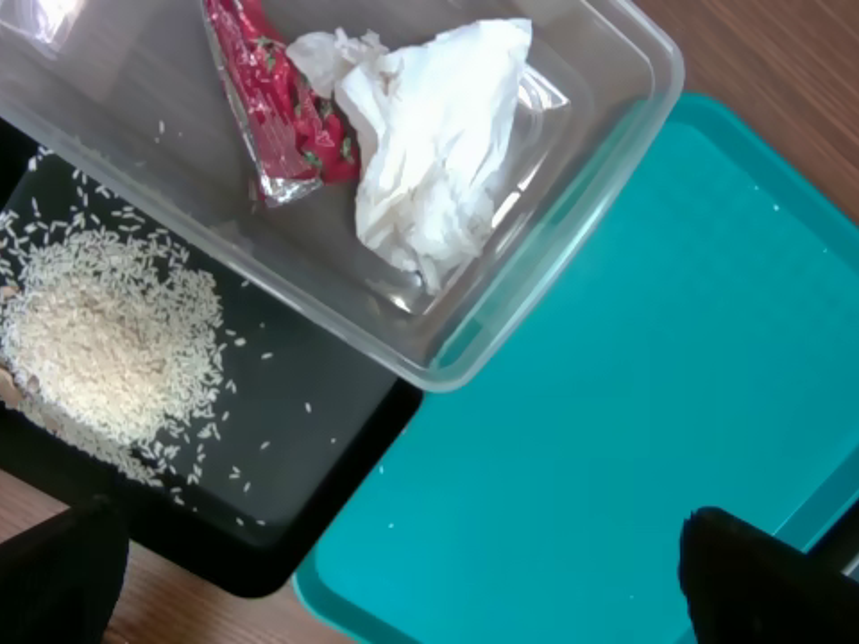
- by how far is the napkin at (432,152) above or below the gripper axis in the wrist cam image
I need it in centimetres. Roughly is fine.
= up: 2
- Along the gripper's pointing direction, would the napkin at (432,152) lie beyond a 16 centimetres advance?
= yes
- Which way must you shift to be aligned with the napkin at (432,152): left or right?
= right
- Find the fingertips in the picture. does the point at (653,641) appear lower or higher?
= lower
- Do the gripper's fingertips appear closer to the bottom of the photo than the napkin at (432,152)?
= yes
